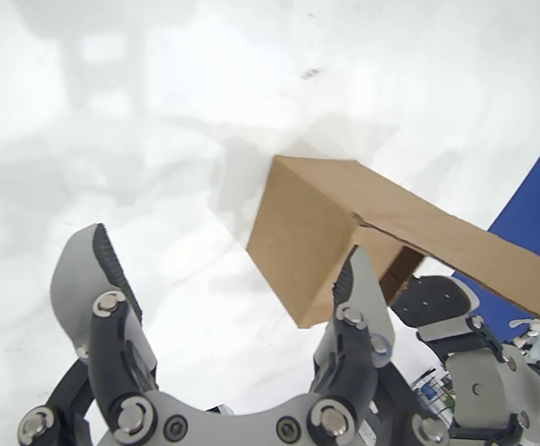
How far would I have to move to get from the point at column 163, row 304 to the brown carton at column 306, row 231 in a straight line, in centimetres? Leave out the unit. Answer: 13.3
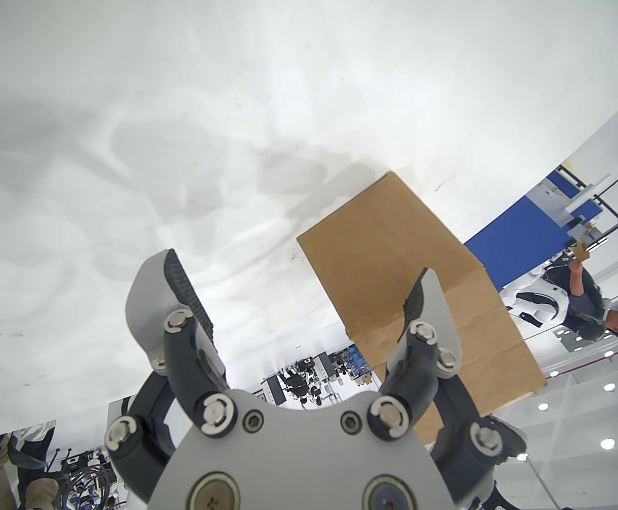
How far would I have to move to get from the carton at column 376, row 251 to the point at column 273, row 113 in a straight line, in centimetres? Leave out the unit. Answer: 9.7
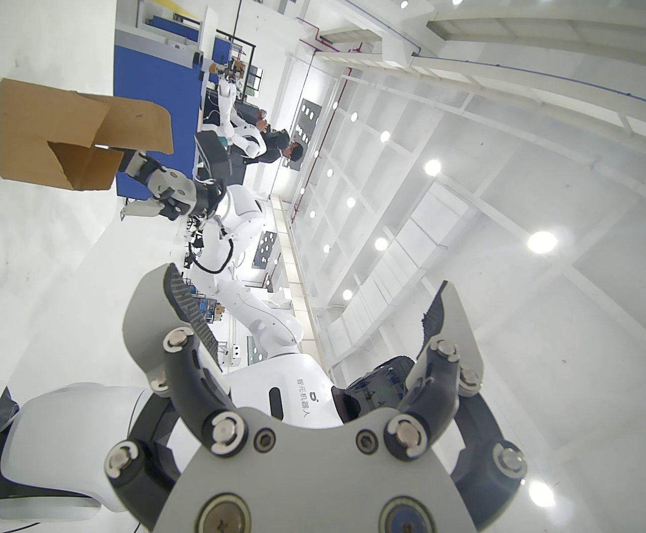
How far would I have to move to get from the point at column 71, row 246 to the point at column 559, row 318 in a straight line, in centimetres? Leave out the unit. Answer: 530.2
